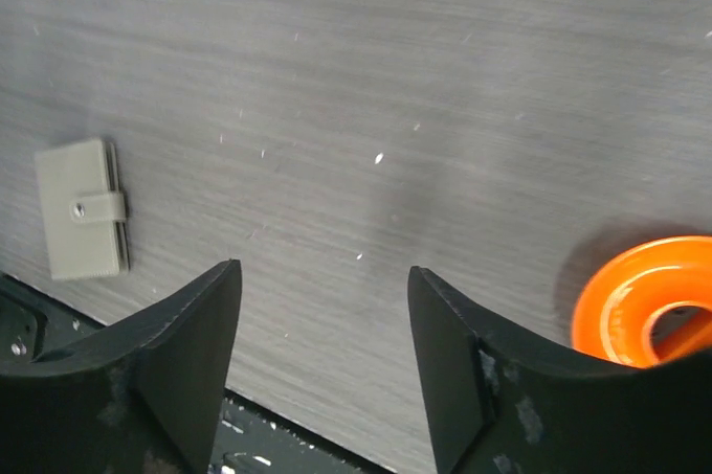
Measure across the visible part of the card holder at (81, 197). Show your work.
Physical size ~ 10.5 cm
Edges: (74, 144), (93, 276)
Apparent size = sqrt((93 - 74)**2 + (276 - 144)**2) = 133 px
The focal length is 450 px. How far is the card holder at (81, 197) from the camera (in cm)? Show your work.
Depth = focal length * physical size / apparent size = 450 * 10.5 / 133 = 35.5 cm
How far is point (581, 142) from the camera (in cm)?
23.4
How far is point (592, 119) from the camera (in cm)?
23.2
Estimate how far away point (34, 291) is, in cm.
39.8
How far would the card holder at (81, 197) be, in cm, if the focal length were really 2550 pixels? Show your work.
Depth = focal length * physical size / apparent size = 2550 * 10.5 / 133 = 201.3 cm
